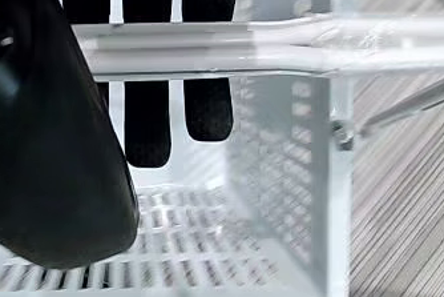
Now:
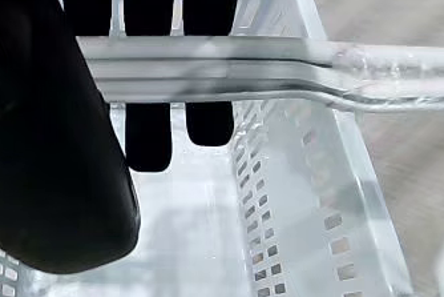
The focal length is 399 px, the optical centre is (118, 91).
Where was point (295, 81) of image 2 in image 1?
moved
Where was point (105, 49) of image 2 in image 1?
moved
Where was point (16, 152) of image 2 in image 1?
on the gripper
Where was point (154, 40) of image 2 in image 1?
moved
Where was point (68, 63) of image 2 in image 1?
on the gripper
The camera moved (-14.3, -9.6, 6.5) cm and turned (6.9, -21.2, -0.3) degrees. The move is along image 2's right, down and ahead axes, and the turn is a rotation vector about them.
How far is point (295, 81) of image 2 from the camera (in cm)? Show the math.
Match in image 1: it moved, so can't triangulate
Depth ≈ 10.5 cm
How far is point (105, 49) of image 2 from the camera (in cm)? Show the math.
Match in image 1: it moved, so can't triangulate
Depth ≈ 10.5 cm
